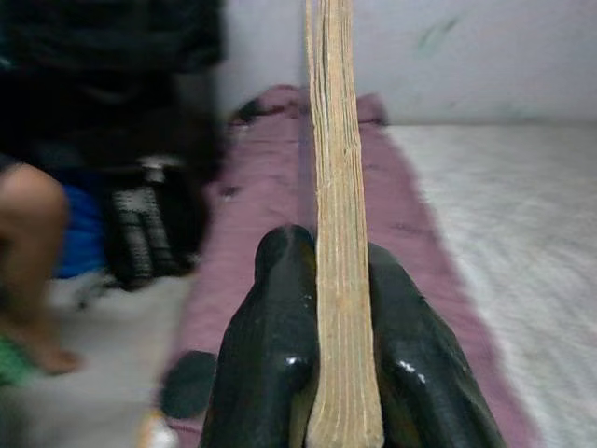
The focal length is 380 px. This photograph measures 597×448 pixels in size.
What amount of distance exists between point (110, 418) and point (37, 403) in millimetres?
187

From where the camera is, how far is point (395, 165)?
0.933m

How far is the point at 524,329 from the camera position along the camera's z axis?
53.5 cm

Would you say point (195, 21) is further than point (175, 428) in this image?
Yes

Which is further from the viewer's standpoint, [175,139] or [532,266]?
[175,139]

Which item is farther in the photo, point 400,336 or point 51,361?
point 51,361

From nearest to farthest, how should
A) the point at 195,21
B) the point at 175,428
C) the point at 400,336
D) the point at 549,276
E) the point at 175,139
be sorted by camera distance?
the point at 400,336
the point at 175,428
the point at 549,276
the point at 195,21
the point at 175,139

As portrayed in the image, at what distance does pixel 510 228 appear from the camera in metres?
0.757

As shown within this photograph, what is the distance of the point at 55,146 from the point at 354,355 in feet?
3.756

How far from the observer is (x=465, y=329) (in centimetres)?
49.3

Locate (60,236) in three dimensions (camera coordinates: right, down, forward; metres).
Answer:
(-0.535, 0.031, 0.837)

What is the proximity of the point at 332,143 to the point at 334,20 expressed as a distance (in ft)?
0.118

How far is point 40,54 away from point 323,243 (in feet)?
3.437

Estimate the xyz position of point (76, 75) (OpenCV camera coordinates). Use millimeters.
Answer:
(-519, -339, 869)

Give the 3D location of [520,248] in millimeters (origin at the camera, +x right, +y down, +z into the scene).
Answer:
(404, 49, 697)

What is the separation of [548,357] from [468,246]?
0.248 m

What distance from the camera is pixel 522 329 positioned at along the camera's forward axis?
0.535m

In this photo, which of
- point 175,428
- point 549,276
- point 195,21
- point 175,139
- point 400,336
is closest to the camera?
point 400,336

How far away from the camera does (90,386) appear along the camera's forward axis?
2.974ft

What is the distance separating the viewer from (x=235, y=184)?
891mm

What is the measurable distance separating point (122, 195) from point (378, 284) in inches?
43.68

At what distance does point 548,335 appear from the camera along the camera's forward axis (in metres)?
0.524

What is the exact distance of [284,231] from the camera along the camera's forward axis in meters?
0.086
